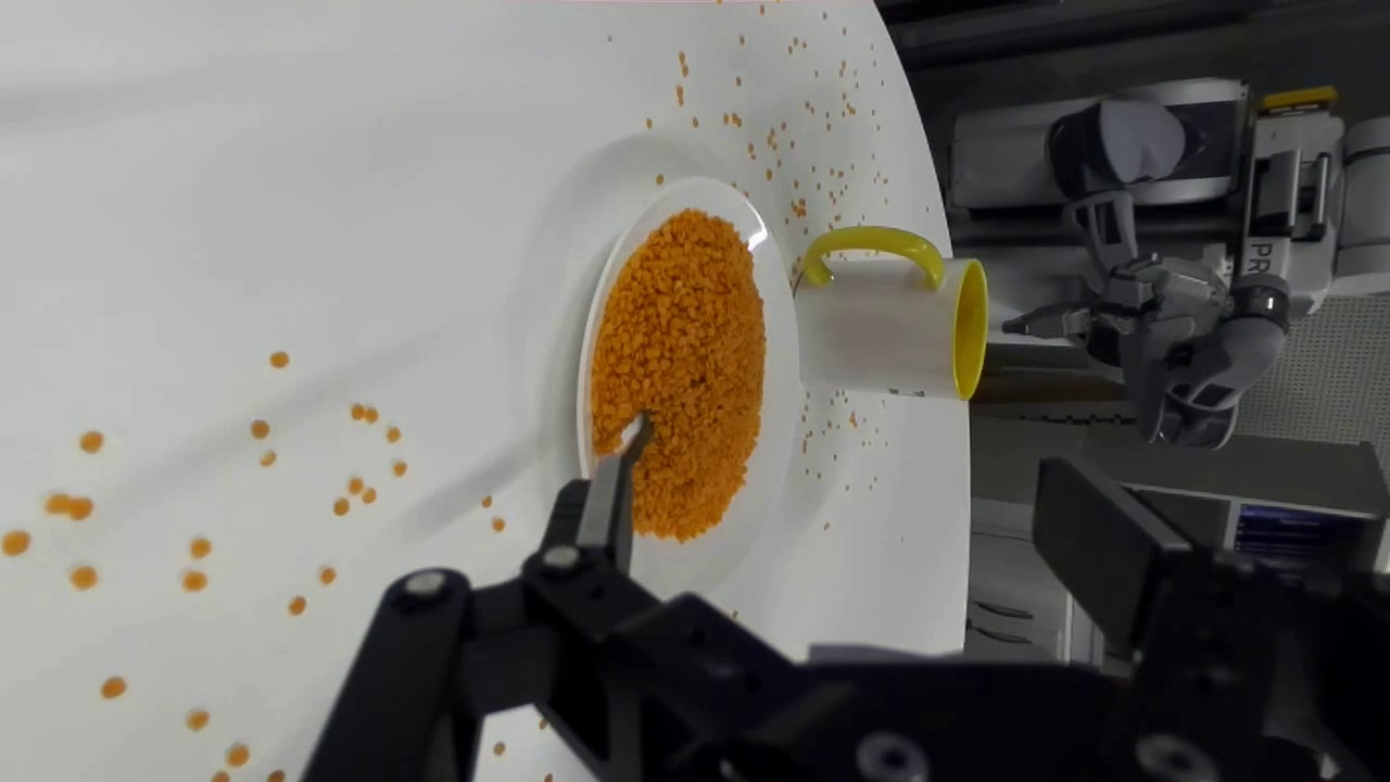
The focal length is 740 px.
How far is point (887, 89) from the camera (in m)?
0.56
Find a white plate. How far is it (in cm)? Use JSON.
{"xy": [687, 566], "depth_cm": 34.0}
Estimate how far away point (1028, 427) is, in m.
2.56
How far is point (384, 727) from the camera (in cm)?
8.0
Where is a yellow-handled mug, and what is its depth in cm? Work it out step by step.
Pixel: (891, 324)
Opposite edges: (883, 389), (899, 229)
Size in the image = √((899 − 883)² + (389 − 229)²) = 161 px
Actual size ≈ 9.3 cm
Depth = focal length × actual size ÷ size in the image = 740 × 9.3 ÷ 161 = 42.7 cm
